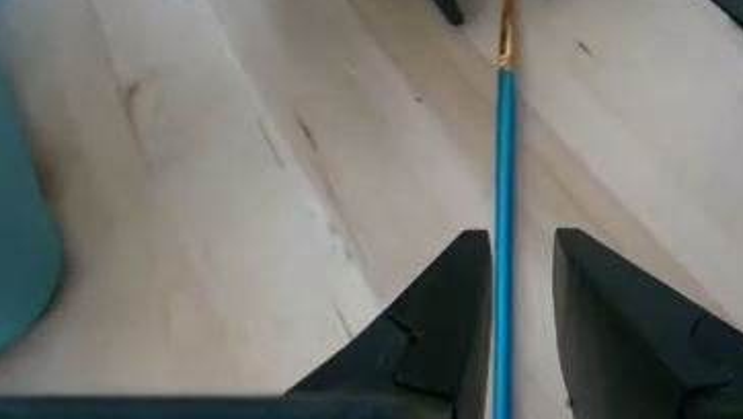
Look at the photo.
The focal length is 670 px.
What is the projected distance from the fingertips to the blue brush near column 501, row 206 along the approach direction in cm? Reply in plain English.
Answer:
8.0cm forward.
